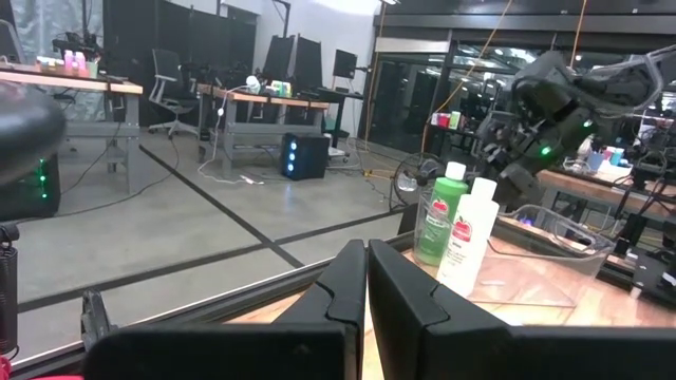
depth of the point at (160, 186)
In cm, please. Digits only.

294.0

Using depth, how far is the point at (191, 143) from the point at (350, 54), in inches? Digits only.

93.1

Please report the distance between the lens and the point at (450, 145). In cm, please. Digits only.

455.9

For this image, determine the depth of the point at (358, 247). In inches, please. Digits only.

3.8

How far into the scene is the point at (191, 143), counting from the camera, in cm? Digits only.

447.3

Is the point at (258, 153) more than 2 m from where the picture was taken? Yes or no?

yes

